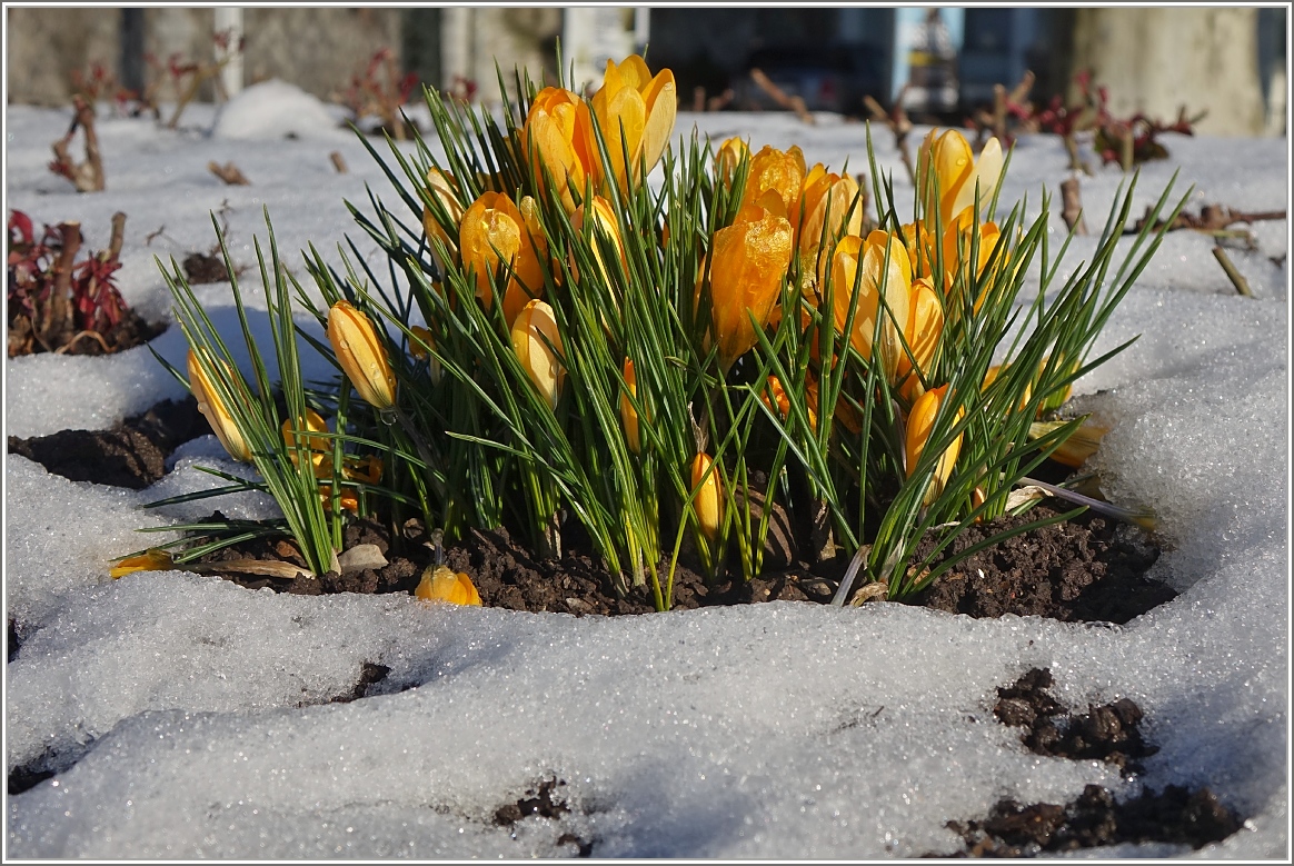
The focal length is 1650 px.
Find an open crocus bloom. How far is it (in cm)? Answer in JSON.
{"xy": [747, 276], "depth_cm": 39.1}
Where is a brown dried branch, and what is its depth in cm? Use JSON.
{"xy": [1208, 219], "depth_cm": 72.7}
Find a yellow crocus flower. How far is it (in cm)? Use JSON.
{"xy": [218, 408], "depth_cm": 43.4}
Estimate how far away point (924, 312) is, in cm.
41.2
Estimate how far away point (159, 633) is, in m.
0.429
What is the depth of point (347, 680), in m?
0.418
